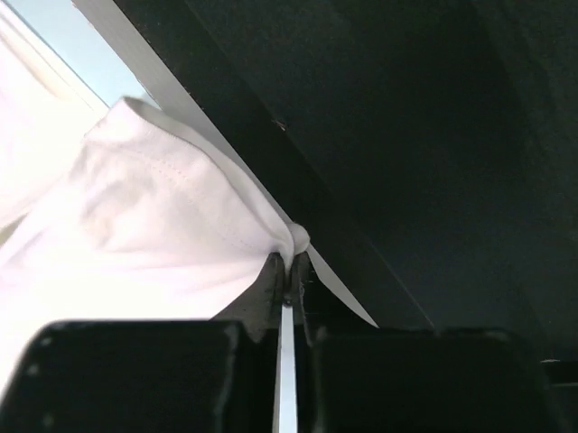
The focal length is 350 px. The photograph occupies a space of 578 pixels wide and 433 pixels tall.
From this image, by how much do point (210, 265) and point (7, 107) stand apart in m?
0.095

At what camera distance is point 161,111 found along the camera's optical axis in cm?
11.7

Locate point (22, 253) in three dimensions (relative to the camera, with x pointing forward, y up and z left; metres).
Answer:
(0.162, -0.016, 0.125)

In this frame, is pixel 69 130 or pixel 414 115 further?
pixel 69 130

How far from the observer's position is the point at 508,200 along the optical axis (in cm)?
9.7

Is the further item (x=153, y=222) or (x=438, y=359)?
(x=153, y=222)

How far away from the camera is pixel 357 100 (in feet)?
0.307

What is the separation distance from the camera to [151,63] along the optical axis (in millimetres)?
106

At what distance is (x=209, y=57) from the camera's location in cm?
9.9

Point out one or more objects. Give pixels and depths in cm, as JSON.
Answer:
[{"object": "white t-shirt", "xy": [136, 217], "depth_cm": 13.7}]

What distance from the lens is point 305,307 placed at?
0.087 metres

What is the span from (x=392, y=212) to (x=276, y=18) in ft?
0.210

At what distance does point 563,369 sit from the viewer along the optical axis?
13.4 cm

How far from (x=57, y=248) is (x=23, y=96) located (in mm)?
64

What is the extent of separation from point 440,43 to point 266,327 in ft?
0.244

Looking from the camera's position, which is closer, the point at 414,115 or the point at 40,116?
the point at 414,115

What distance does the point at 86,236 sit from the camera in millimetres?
146

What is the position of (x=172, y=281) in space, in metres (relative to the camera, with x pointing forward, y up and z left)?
(0.155, -0.028, 0.053)
